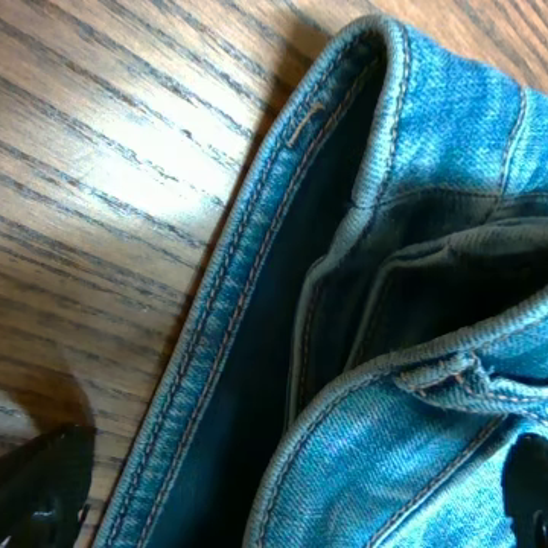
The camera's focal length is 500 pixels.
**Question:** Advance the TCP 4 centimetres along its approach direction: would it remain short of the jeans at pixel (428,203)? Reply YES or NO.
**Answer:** NO.

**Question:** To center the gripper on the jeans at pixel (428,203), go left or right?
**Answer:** Right.

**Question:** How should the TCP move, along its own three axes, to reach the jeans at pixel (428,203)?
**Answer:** Right by 2.5 centimetres, up by 4.3 centimetres, forward by 2.0 centimetres.

